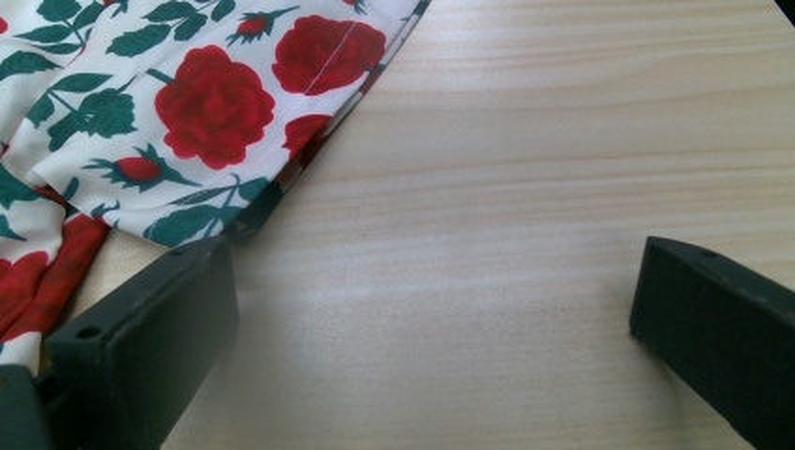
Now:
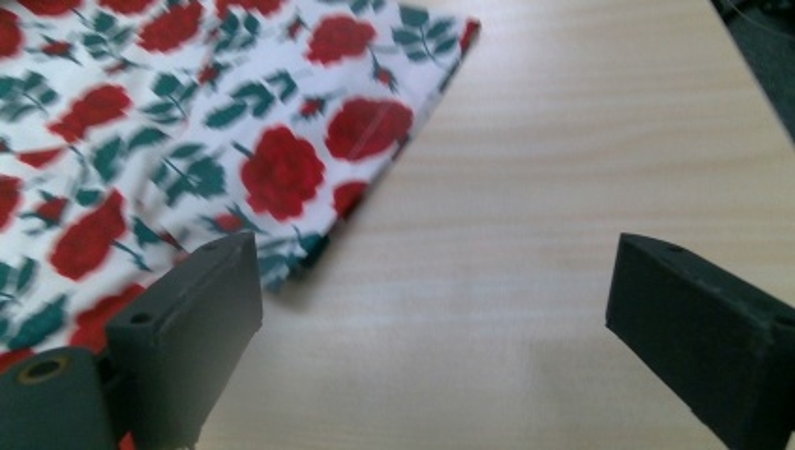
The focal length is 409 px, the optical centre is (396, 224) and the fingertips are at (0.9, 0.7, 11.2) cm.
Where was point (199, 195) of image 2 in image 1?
[97, 136]
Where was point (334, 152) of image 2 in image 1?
[285, 82]
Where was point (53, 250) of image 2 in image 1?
out of view
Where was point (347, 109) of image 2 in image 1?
[302, 31]
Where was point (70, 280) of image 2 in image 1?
out of view
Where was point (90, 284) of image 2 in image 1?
out of view
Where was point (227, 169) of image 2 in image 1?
[139, 102]
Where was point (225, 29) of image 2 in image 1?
out of view
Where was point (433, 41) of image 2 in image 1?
out of view
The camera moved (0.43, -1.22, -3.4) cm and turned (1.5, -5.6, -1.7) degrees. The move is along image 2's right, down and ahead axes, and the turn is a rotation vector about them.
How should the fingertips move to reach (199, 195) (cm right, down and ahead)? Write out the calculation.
Same point in image 1: (97, 136)
Lens distortion: small
With the camera's turn undone = (97, 136) rotated by (-1.5, 5.6, 1.7) degrees = (158, 145)
Disparity in y = 145 - 195 = -50 px
Pixels from centre = 145 - 224 = -79 px
Depth = (focal length · move down - pixels from centre · move ahead) / disparity = (409 · (-1.22) - (-79) · (-3.4)) / (-50) = (-498.98 - 268.6) / (-50) = -767.58 / (-50) = 15.4 cm
Right of the camera = (x - centre x) · depth / focal length = (199 - 396) · 15.4 / 409 = -7.4 cm
Down from the camera = (y - centre y) · depth / focal length = (195 - 224) · 15.4 / 409 = -1.1 cm
Offset = (right, down, depth) - fingertips = (-7.4, -1.1, 15.4) - (0.9, 0.7, 11.2) = (-8.3, -1.8, 4.2) cm
Between the fingers? no
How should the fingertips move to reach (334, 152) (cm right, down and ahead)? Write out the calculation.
Same point in image 1: (285, 82)
Lens distortion: small
With the camera's turn undone = (285, 82) rotated by (-1.5, 5.6, 1.7) degrees = (332, 94)
Disparity in y = 94 - 152 = -58 px
Pixels from centre = 94 - 224 = -130 px
Depth = (focal length · move down - pixels from centre · move ahead) / disparity = (409 · (-1.22) - (-130) · (-3.4)) / (-58) = (-498.98 - 442) / (-58) = -940.98 / (-58) = 16.2 cm
Right of the camera = (x - centre x) · depth / focal length = (334 - 396) · 16.2 / 409 = -2.5 cm
Down from the camera = (y - centre y) · depth / focal length = (152 - 224) · 16.2 / 409 = -2.9 cm
Offset = (right, down, depth) - fingertips = (-2.5, -2.9, 16.2) - (0.9, 0.7, 11.2) = (-3.4, -3.6, 5.0) cm
Between the fingers? no
